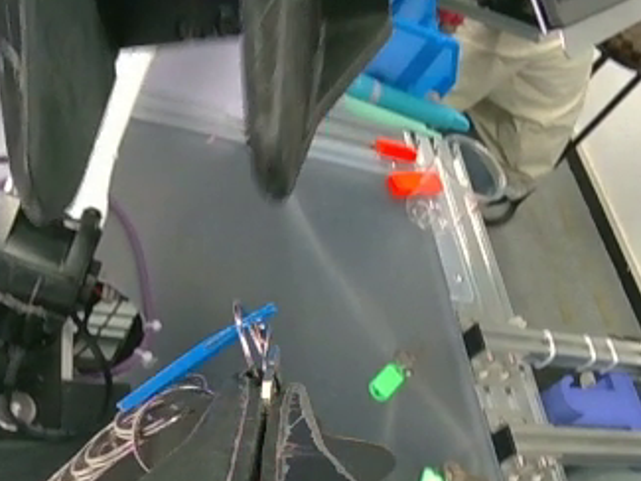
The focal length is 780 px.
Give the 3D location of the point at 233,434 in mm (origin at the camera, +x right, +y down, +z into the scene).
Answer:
(-12, 28, 109)

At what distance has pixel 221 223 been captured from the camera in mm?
769

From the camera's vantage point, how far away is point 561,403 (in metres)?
0.832

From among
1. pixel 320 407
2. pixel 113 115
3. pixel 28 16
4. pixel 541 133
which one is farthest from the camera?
pixel 541 133

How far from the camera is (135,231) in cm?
70.8

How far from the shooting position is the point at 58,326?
0.594 m

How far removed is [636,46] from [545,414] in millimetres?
1379

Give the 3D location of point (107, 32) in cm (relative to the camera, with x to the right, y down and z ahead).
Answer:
(-5.0, -4.8, 18.4)

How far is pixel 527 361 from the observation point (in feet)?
2.791

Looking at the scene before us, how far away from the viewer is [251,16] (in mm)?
131

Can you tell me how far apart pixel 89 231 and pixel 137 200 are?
24.0cm

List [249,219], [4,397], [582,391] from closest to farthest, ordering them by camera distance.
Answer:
[4,397] → [249,219] → [582,391]

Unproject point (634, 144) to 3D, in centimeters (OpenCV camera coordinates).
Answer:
(103.4, -31.2, 262.2)

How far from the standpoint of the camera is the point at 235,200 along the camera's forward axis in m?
0.799

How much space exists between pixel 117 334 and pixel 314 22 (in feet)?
1.676

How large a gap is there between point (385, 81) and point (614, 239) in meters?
1.782

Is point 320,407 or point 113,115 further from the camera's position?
point 320,407

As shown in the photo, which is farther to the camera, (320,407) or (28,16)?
(320,407)

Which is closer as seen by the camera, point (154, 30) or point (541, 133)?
point (154, 30)

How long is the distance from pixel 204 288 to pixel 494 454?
329 millimetres

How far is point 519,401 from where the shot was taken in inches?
32.32

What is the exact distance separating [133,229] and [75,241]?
0.704 feet

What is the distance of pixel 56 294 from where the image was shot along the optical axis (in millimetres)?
498
